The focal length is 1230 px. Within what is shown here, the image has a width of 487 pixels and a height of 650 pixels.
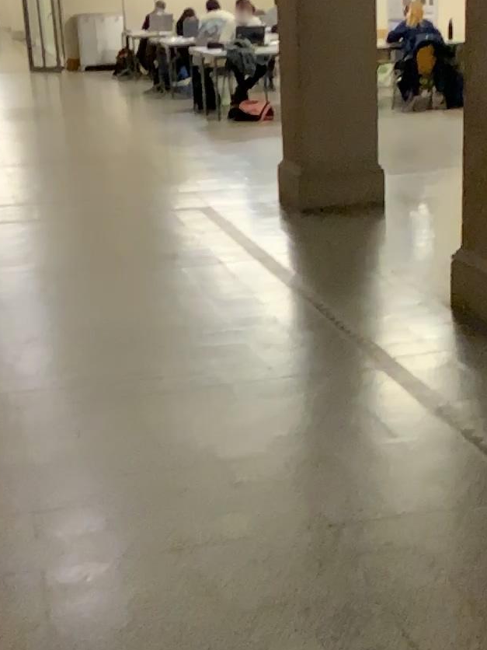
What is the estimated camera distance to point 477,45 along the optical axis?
16.3 feet

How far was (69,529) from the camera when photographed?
3463 millimetres

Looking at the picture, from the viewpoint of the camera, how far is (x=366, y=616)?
9.50ft

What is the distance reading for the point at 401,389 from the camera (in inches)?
176

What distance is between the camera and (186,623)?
2917 millimetres

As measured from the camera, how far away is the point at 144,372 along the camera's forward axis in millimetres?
4781
